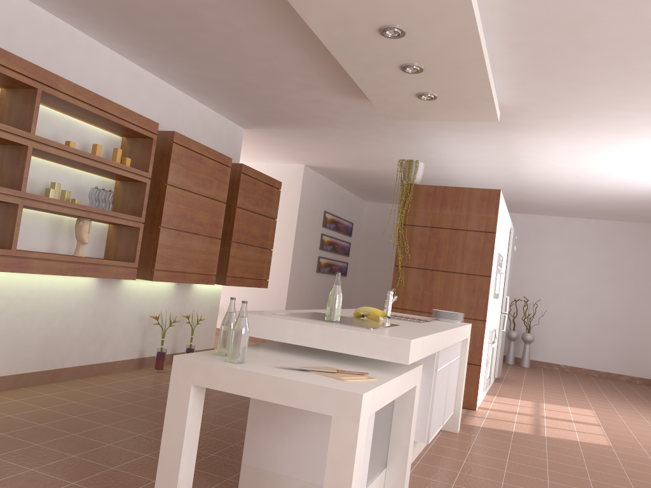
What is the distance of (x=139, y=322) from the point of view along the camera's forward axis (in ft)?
16.0

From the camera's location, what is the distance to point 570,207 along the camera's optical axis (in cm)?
835

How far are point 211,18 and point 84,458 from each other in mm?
2584

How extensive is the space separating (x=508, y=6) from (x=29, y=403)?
357cm

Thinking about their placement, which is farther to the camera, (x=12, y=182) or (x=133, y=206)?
(x=133, y=206)

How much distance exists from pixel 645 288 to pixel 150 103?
785 cm

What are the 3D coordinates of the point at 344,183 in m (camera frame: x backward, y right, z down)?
(-8.87, 0.29, -0.94)

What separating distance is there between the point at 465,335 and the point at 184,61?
291 centimetres

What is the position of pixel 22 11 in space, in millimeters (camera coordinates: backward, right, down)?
(-3536, -1900, -1457)

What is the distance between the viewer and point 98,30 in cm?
392

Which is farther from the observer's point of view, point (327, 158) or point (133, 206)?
point (327, 158)

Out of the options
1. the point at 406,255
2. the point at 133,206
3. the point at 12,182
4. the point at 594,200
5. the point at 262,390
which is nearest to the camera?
the point at 262,390

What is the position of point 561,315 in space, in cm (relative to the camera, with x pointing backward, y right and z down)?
(-917, 383, 116)

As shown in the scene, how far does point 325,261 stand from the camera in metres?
8.85

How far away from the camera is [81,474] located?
250 centimetres

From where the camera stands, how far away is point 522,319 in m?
9.01

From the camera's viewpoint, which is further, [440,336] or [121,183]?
[121,183]

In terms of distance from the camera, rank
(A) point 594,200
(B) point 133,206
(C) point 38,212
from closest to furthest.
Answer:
1. (C) point 38,212
2. (B) point 133,206
3. (A) point 594,200

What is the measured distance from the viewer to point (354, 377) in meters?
2.09

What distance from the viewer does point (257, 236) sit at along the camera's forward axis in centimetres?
591

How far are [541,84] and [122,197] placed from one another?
315 centimetres

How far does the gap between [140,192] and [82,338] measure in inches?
46.8

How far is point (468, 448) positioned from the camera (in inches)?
147
